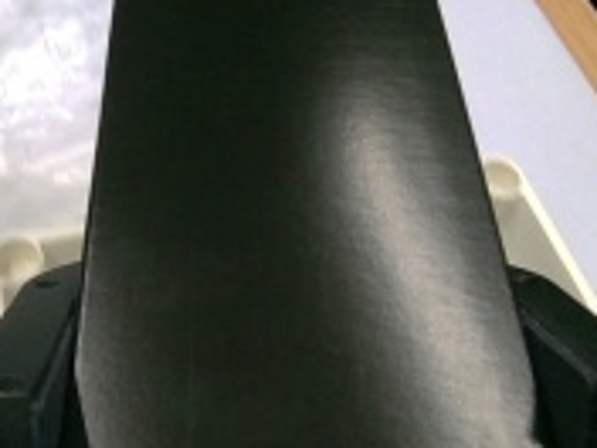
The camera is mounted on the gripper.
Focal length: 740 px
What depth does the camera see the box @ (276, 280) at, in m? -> The box @ (276, 280) sits about 0.088 m away.
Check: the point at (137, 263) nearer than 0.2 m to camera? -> yes
